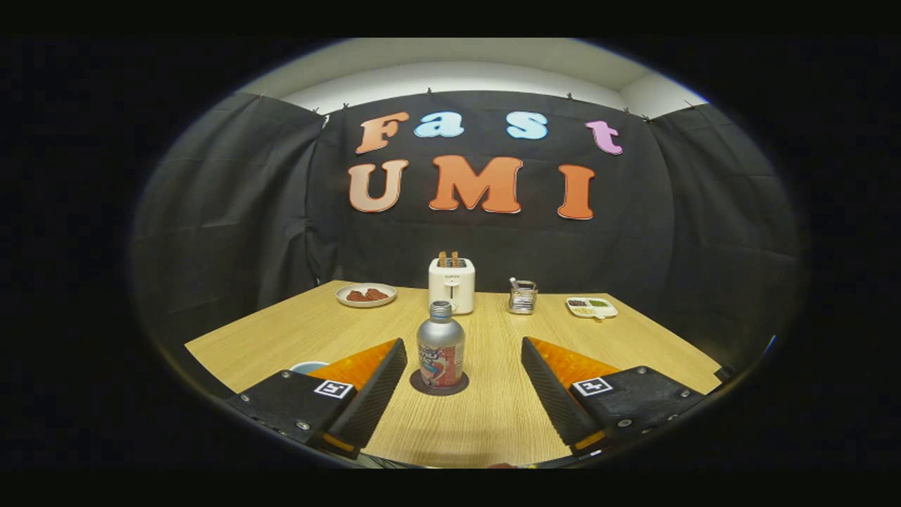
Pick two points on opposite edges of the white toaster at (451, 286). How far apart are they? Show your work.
True span ~ 14.0 cm
Endpoints: (429, 286), (474, 286)
Apparent span = 474 - 429 = 45 px
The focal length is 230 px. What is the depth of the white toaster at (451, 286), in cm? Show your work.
Depth = focal length * true span / apparent span = 230 * 14.0 / 45 = 71.6 cm
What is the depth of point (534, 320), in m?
0.658
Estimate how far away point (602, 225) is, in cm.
85.8
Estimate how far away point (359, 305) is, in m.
0.705
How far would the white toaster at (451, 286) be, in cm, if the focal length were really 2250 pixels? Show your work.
Depth = focal length * true span / apparent span = 2250 * 14.0 / 45 = 700.0 cm
